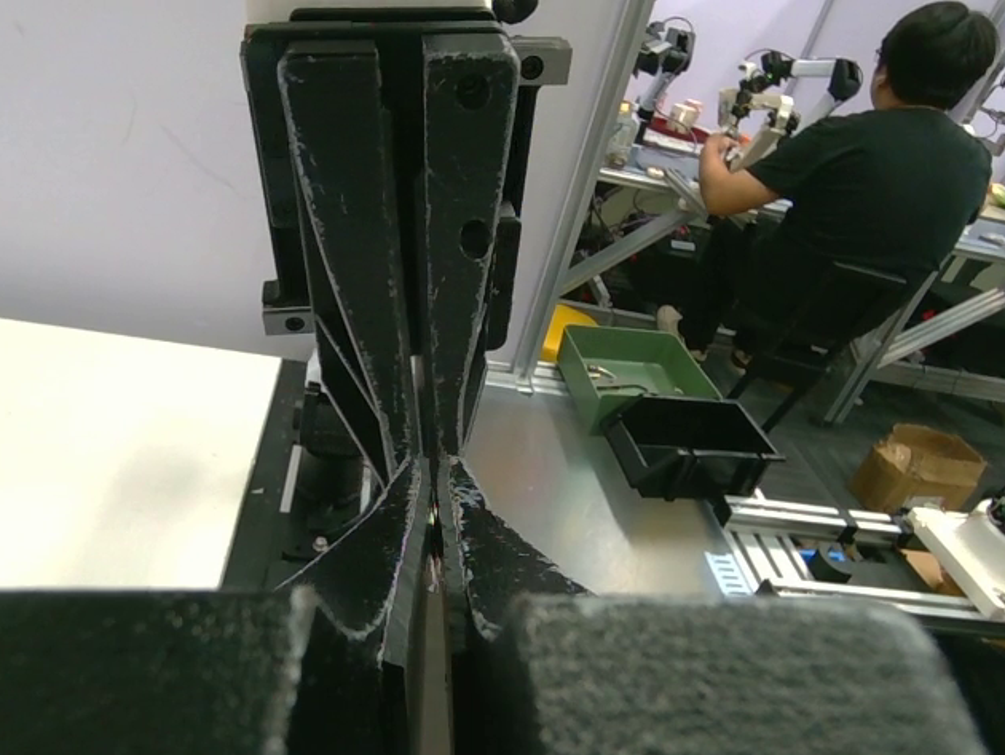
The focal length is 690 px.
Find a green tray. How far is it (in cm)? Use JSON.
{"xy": [648, 359], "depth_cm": 107.4}
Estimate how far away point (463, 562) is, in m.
0.087
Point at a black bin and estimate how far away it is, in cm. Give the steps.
Position in the image: (694, 450)
Edges: (611, 447), (774, 447)
Size in pixels = 774 − 611 = 163 px
Actual size ≈ 19.1 cm
Depth = focal length × actual size / size in pixels = 690 × 19.1 / 163 = 80.9 cm
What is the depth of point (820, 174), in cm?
158.5
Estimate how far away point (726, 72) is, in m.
2.952
